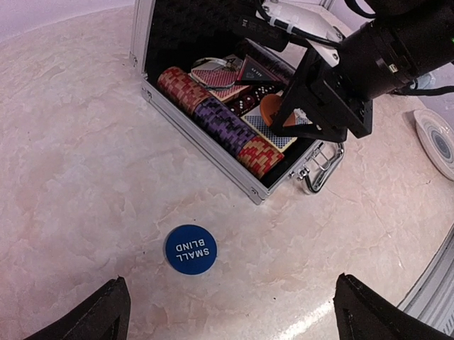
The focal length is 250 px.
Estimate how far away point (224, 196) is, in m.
0.26
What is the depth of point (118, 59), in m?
0.34
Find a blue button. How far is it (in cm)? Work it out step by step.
Position in the image: (191, 248)
Endpoints: (164, 249), (216, 249)
Size in the image = 216 − 164 = 52 px
True size ≈ 4.9 cm
Depth = focal length × true size ÷ size in the image = 250 × 4.9 ÷ 52 = 23.6 cm
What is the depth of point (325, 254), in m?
0.25
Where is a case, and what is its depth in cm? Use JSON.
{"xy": [169, 27], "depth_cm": 24.5}
